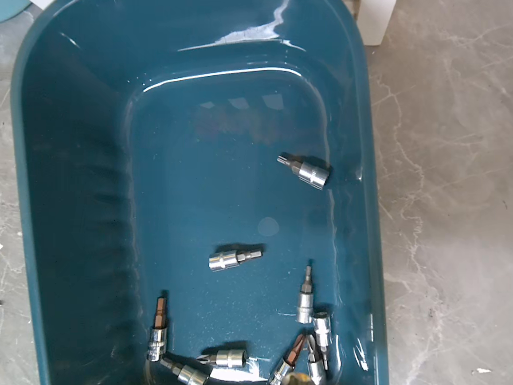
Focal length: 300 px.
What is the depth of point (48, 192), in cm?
15.2
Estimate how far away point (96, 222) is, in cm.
18.0
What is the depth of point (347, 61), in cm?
13.5
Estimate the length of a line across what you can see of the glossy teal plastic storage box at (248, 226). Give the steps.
Actual size ≈ 16.6 cm
Endpoints: (25, 242), (377, 217)
Size in the image = sqrt((377 - 25)^2 + (242 - 217)^2) = 353 px
